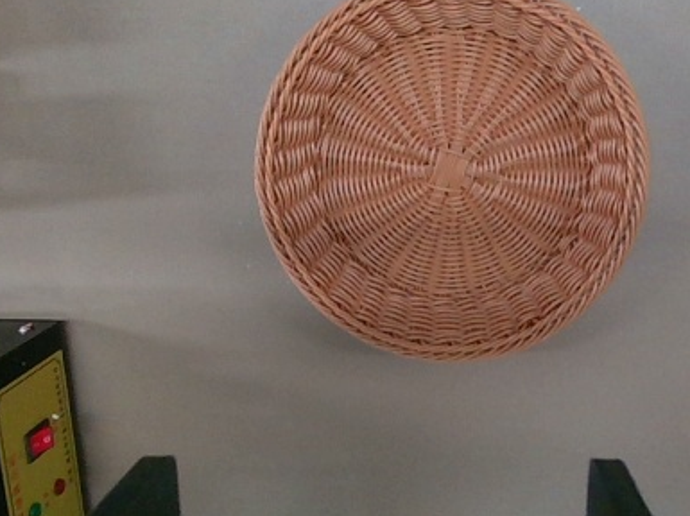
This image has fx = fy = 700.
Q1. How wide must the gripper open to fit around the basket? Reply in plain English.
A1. The true width of the basket is 0.29 m.

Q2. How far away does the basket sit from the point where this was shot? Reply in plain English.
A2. Seen from the camera, the basket lies at a depth of 0.55 m.

